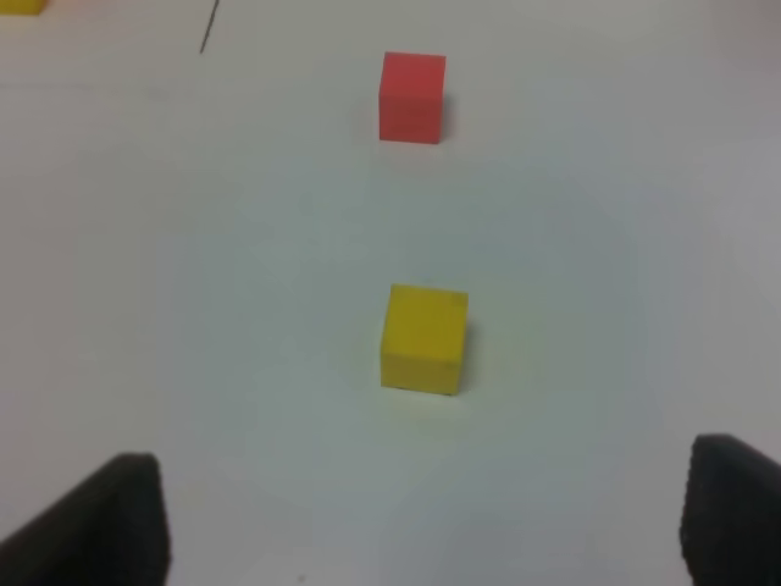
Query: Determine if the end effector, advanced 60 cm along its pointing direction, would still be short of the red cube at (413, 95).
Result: no
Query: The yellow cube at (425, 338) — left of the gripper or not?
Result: no
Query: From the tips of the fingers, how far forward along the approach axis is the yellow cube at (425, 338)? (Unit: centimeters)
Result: Roughly 22.7 cm.
